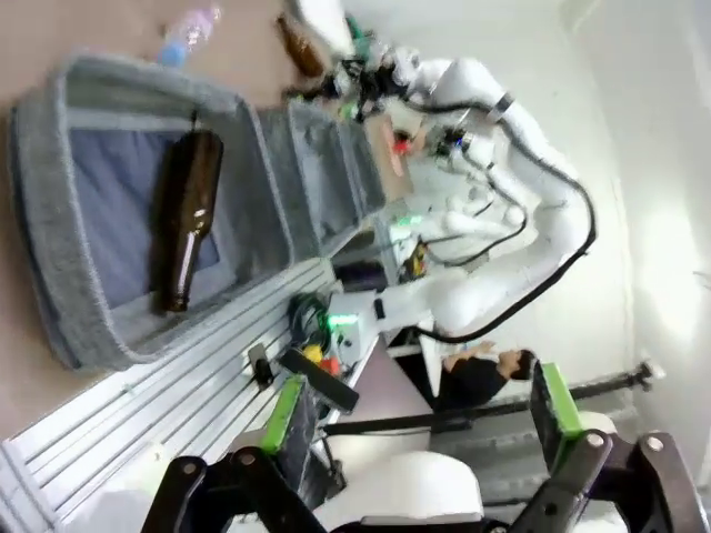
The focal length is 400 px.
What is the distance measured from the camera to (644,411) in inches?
120.60

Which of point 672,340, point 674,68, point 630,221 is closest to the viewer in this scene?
point 674,68

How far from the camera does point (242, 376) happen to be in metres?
0.687

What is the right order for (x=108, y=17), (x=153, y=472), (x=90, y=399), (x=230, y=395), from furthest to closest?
(x=230, y=395), (x=153, y=472), (x=90, y=399), (x=108, y=17)

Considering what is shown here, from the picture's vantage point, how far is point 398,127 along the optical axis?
278.3 cm

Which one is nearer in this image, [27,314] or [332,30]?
[27,314]

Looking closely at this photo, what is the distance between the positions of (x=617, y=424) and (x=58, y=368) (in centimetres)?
394.4

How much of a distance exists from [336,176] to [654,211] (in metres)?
2.938

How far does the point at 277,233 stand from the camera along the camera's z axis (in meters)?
0.469

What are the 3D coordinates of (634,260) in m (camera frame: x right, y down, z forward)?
(2.506, -0.109, 3.009)

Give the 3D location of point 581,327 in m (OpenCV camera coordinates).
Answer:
(2.223, 0.536, 3.512)

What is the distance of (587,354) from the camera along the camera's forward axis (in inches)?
140.27

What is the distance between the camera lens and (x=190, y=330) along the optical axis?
276 mm

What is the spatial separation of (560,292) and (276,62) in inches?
138.88

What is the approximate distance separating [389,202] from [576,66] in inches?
95.52

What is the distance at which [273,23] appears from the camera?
2.523ft

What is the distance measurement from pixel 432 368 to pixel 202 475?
7.764 feet

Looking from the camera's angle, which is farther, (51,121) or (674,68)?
(674,68)

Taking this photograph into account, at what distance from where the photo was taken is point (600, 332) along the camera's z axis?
11.338 ft

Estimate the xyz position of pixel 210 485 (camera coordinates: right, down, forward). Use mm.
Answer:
(-37, 54, 88)

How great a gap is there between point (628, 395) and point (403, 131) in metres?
3.258

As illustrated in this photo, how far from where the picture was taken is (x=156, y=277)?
0.352 metres

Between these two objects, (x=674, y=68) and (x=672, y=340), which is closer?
(x=674, y=68)
